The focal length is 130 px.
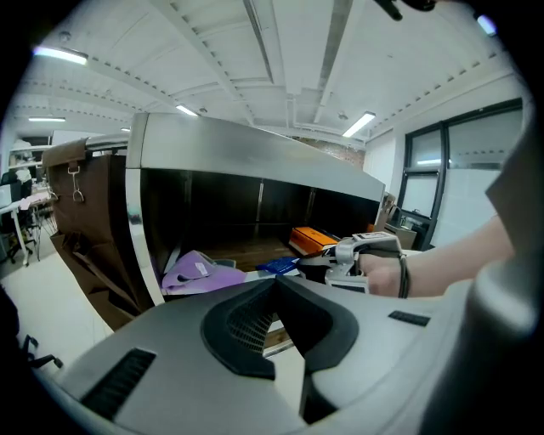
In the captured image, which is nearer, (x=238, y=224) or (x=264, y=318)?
(x=264, y=318)

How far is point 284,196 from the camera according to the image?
745 millimetres

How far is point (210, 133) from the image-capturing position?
5.90 inches

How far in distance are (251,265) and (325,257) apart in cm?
20.4

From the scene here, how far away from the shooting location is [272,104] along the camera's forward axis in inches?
95.43

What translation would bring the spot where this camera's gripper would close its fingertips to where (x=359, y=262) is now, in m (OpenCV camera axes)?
(0.118, 0.015, 0.049)

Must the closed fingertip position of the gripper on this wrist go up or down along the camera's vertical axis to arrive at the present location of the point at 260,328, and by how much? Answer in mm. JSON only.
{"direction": "down", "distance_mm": 34}

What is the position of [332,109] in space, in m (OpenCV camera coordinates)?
(1.299, -2.324, 2.156)

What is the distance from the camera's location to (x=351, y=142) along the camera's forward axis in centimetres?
307.6

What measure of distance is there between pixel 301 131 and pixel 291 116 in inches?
27.99

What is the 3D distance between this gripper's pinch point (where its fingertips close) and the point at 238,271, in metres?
0.216

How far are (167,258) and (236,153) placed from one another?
31.4cm

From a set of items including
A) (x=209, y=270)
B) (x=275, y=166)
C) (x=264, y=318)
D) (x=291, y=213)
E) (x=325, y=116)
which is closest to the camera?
(x=264, y=318)

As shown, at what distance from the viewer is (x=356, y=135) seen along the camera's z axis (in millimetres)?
2836

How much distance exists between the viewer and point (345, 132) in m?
2.484

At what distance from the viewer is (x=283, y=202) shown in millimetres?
754

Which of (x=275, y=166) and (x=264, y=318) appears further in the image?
(x=275, y=166)

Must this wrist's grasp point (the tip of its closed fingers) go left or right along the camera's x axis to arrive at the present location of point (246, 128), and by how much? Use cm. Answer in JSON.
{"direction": "left", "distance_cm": 4.8}

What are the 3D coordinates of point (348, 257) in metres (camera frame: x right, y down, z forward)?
(0.108, 0.061, 0.164)

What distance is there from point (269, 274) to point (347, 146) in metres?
4.211

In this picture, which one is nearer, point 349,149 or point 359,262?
point 359,262

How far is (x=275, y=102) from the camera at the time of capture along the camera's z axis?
2298 millimetres

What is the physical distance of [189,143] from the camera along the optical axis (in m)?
0.142

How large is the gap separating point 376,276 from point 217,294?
18.1 cm

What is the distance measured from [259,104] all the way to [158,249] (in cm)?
355.0

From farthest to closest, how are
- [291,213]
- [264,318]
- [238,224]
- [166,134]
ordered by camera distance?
[291,213] > [238,224] > [166,134] > [264,318]

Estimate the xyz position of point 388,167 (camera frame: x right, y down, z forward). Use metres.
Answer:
(2.666, -1.106, 2.247)
